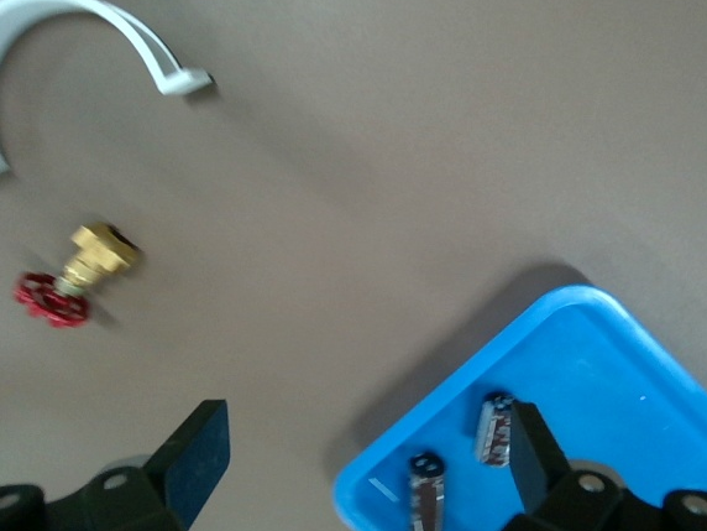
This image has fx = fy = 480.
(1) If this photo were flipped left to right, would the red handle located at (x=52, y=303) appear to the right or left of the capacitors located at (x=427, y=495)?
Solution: right
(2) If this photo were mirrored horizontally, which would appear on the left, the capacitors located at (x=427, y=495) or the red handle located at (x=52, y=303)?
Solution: the capacitors
